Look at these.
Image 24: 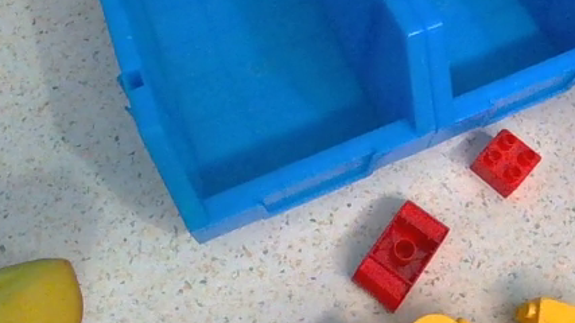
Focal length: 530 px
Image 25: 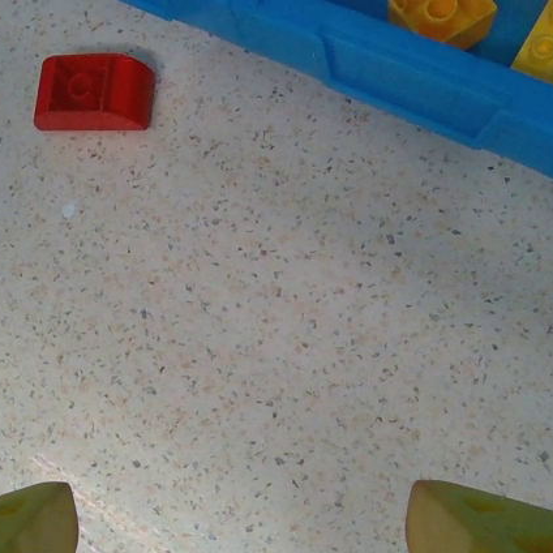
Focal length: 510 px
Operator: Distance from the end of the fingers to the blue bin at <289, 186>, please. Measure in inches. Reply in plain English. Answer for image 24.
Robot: Measured from the fingertips, the blue bin at <289, 186> is 8.1 inches away.
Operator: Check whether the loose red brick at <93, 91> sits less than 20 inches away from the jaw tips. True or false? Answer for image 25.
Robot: true
